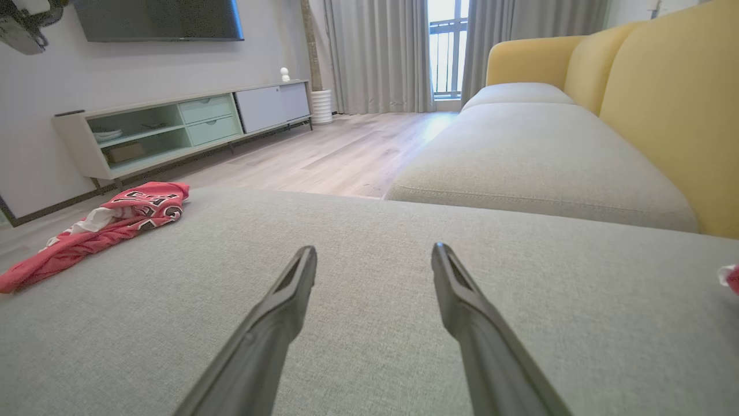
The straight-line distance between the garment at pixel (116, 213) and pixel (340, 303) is 389 millimetres.
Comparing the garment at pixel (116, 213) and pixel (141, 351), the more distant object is the garment at pixel (116, 213).
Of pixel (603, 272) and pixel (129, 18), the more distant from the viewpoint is pixel (129, 18).
